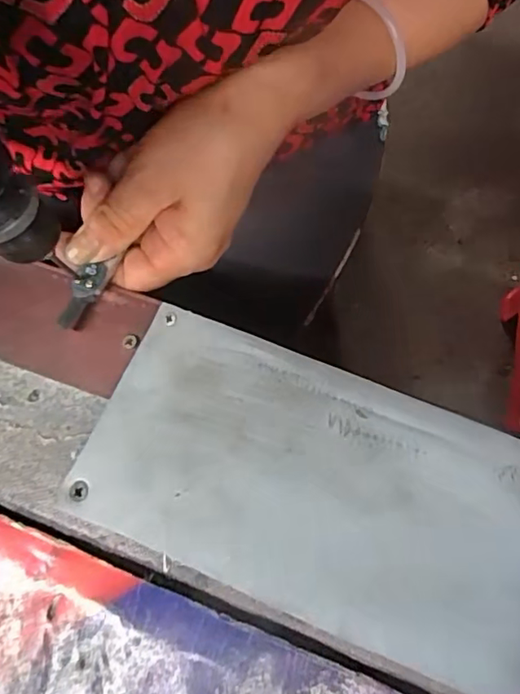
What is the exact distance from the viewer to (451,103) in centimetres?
101.1

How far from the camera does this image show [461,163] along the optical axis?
38.26 inches

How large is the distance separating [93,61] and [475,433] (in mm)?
221

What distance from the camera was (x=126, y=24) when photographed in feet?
0.66

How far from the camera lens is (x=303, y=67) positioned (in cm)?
23.6

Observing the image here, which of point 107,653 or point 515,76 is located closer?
point 107,653

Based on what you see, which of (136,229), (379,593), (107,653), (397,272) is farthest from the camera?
(397,272)

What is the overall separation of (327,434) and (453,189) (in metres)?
0.87

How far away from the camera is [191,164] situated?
0.24m

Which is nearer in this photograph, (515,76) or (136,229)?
(136,229)

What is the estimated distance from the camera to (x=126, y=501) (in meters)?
0.24

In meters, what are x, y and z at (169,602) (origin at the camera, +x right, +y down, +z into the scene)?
(-0.033, 0.097, 0.230)

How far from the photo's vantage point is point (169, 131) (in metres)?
0.23

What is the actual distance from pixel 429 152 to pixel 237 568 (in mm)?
966

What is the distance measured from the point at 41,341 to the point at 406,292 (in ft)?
2.40

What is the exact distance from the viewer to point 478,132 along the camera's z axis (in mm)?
984

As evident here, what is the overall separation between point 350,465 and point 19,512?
0.14m

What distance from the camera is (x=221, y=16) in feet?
0.64

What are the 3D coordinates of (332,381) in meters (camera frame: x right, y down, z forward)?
(0.033, 0.014, 0.235)

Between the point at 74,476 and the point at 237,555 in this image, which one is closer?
the point at 237,555

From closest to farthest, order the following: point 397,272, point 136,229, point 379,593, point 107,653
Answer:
point 379,593
point 107,653
point 136,229
point 397,272

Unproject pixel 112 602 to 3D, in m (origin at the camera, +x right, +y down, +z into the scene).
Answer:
(-0.055, 0.098, 0.235)

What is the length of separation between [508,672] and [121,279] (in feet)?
0.76
